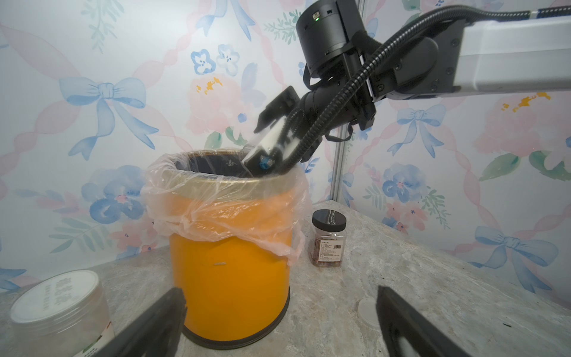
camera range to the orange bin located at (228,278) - 11.3 inches
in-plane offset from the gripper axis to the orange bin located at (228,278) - left: 3.0 inches and down: 6.2 inches
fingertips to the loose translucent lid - right: 6.7 inches, down: 11.9 inches and forward: 7.0 inches
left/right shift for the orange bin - left: 3.0 inches
